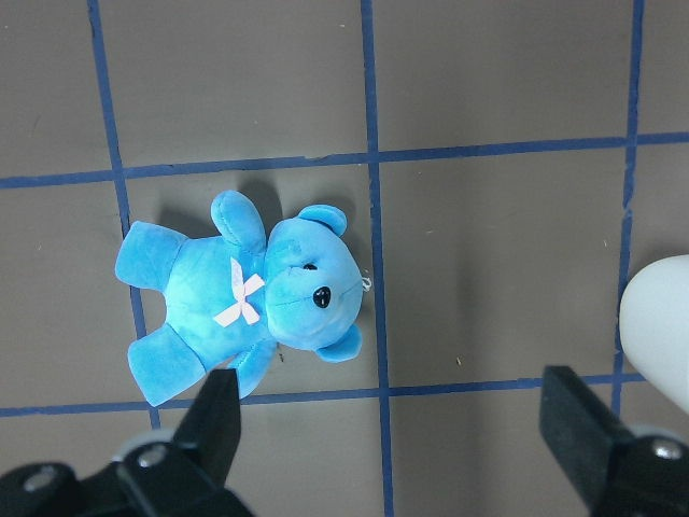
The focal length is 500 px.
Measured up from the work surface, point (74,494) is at 15.0 inches.
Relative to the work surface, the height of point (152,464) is 14.9 inches.
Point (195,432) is 14.3 inches above the work surface.
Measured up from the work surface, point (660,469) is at 14.9 inches.
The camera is 18.6 inches above the work surface.
